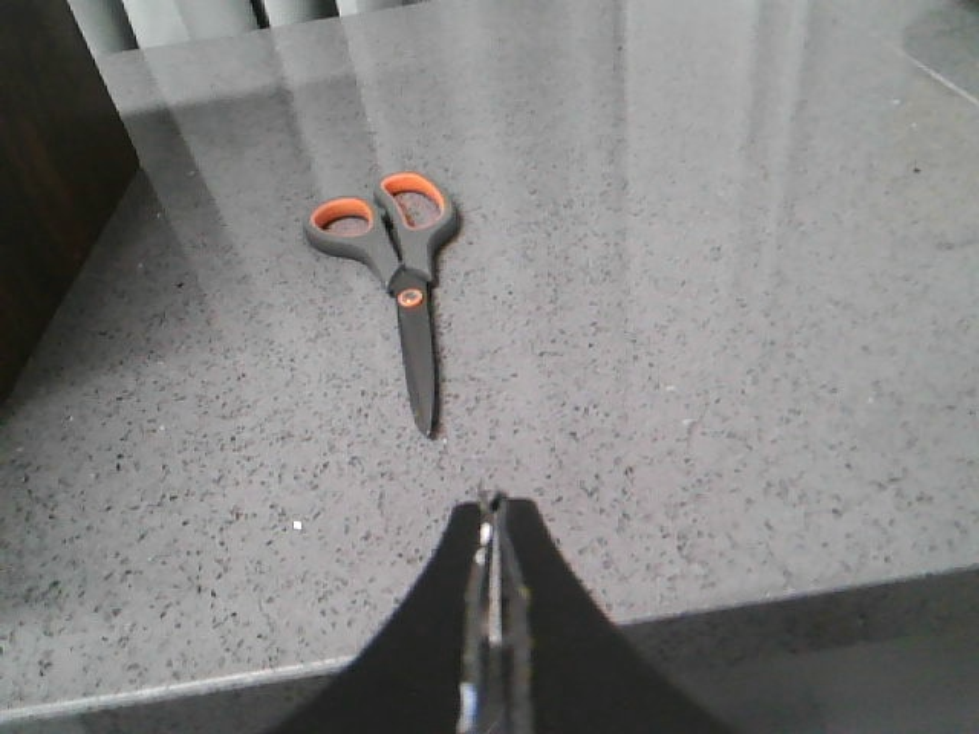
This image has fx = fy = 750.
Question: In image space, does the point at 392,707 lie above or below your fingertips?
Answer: Below.

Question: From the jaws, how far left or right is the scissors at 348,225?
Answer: 3.0 inches left.

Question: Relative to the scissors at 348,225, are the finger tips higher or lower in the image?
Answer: Lower.

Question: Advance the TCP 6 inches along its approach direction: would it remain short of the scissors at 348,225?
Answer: Yep.

